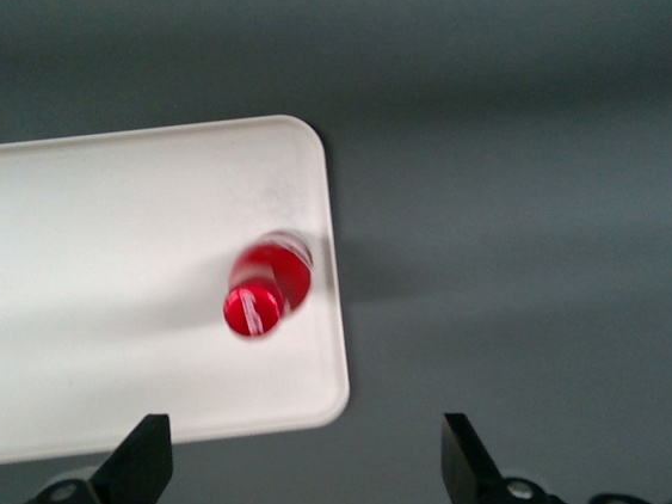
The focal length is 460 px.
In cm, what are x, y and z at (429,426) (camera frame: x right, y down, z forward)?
(8.5, 16.1, 41.8)

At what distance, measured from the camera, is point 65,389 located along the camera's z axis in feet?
1.283

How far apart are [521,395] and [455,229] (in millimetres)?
167

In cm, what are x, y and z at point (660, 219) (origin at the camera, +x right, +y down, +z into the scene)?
(28.8, -2.9, 40.9)

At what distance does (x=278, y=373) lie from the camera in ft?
1.314

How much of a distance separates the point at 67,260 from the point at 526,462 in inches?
17.75

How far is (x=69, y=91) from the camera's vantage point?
1.195 feet

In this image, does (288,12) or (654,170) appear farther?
(654,170)

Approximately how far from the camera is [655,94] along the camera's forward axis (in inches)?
15.55

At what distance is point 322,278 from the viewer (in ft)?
1.290

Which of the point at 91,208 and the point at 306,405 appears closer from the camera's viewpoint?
the point at 91,208

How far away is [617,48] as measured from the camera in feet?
1.274

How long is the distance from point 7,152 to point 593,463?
0.588 meters

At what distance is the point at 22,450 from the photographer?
395 millimetres

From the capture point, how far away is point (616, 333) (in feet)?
1.374

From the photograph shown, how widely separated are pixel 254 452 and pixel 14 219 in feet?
0.934

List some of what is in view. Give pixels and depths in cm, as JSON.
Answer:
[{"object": "tray", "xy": [85, 277], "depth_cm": 38.1}]

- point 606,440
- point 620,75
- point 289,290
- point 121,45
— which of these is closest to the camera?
point 289,290
